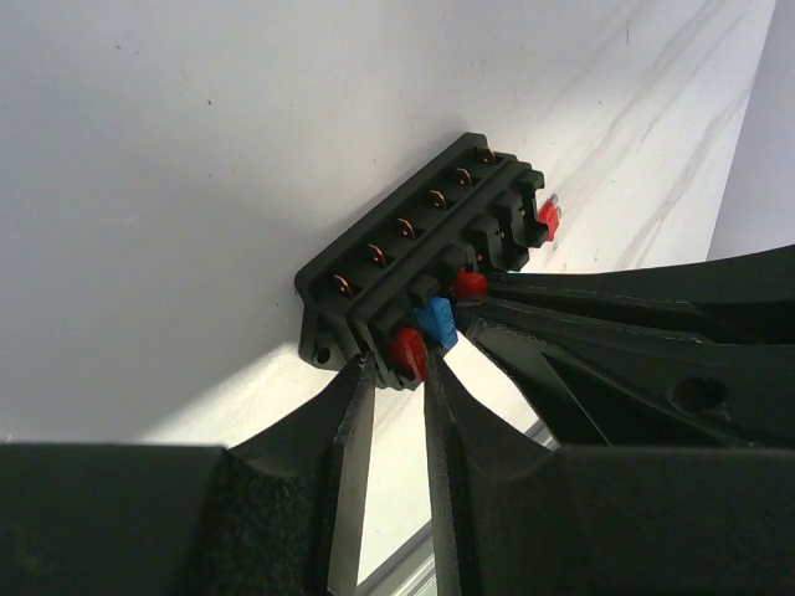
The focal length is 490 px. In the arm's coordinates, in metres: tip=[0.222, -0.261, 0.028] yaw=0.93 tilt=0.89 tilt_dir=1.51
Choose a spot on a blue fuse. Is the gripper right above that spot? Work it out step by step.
Blue fuse: pixel (437, 322)
Going straight down, the gripper lands at: (379, 358)
Offset right in the image: about 0.011 m
Offset up in the image: about 0.013 m
Image right, in the arm's axes = (cos(yaw), sin(yaw)) = (cos(0.93), sin(0.93)) = (0.598, 0.802)
Image up, in the arm's axes = (-sin(yaw), cos(yaw)) = (-0.802, 0.598)
Move = offset right * image right + offset up * image up = 0.011 * (0.598, 0.802) + 0.013 * (-0.802, 0.598) = (-0.004, 0.017) m
Target = tip + move = (0.222, -0.261) + (-0.004, 0.017) = (0.218, -0.244) m
Distance to move = sqrt((-0.004)^2 + 0.017^2) = 0.017 m
Lined up (within 0.02 m)? 0.017 < 0.02, so yes
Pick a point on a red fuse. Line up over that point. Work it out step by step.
Red fuse: pixel (406, 350)
Going straight down, the gripper lands at: (379, 358)
Offset right in the image: about -0.002 m
Offset up in the image: about 0.009 m
Image right, in the arm's axes = (cos(yaw), sin(yaw)) = (cos(0.93), sin(0.93)) = (0.598, 0.802)
Image up, in the arm's axes = (-sin(yaw), cos(yaw)) = (-0.802, 0.598)
Move = offset right * image right + offset up * image up = -0.002 * (0.598, 0.802) + 0.009 * (-0.802, 0.598) = (-0.008, 0.004) m
Target = tip + move = (0.222, -0.261) + (-0.008, 0.004) = (0.214, -0.257) m
Distance to move = sqrt((-0.008)^2 + 0.004^2) = 0.009 m
Lined up already (within 0.02 m)? 0.009 < 0.02, so yes
